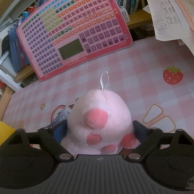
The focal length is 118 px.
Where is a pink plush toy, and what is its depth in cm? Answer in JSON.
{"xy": [100, 123], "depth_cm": 9.3}
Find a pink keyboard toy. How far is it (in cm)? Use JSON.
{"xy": [75, 35], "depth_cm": 26.9}
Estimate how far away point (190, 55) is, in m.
0.170
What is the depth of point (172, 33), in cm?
12.7
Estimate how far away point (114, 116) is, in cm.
10.1
